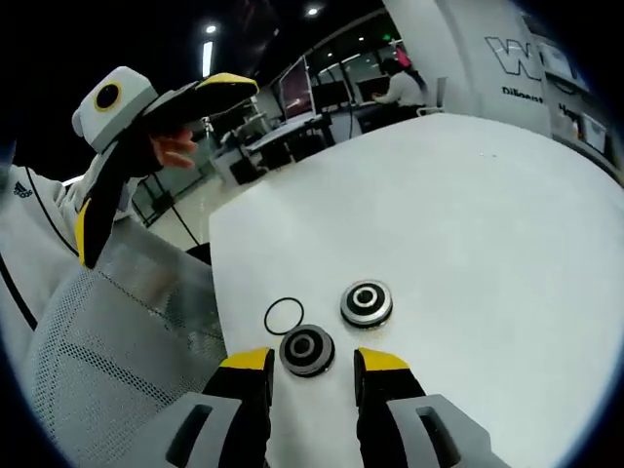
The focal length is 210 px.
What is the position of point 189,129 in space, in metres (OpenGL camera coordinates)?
(-0.115, 0.110, -0.140)

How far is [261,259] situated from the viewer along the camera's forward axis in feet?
0.905

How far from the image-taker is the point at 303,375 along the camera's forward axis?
135 mm

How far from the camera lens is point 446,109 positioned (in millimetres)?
1384

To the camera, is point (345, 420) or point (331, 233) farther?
point (331, 233)

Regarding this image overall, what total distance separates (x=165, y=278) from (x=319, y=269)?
23.5 cm

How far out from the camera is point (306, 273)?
0.228 m

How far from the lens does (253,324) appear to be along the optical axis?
196mm

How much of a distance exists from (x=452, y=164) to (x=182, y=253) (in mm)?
516

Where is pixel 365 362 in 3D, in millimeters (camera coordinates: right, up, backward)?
(24, -55, -86)

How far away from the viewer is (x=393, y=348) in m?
0.135

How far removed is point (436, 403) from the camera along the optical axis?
0.045 meters

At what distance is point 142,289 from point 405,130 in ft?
2.702

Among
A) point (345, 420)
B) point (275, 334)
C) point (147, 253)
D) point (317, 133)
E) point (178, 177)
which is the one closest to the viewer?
point (345, 420)

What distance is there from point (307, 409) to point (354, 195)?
300 mm

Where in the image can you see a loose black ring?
(284,314)

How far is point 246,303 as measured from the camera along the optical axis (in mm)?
222

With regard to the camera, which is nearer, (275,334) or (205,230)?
(275,334)
